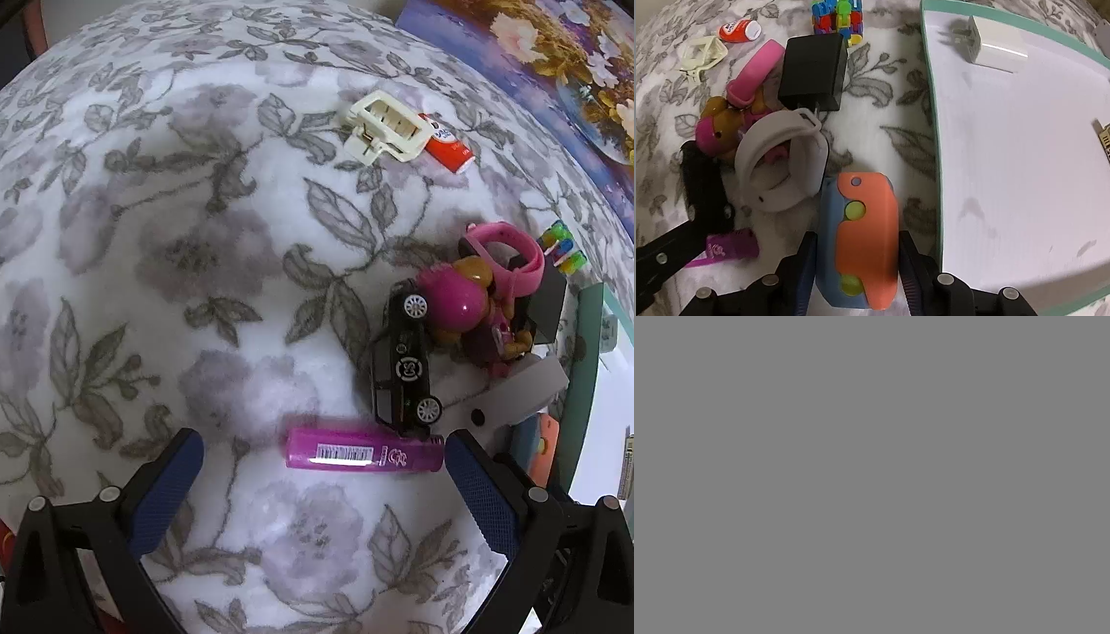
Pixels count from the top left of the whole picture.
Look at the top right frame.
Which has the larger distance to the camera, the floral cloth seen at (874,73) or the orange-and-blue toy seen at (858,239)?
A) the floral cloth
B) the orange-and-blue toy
A)
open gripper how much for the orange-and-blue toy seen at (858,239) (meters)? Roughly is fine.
0.04 metres
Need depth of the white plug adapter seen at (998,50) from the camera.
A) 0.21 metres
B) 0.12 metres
B)
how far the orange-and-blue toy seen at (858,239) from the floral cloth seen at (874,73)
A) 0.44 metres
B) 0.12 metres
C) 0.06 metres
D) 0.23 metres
B)
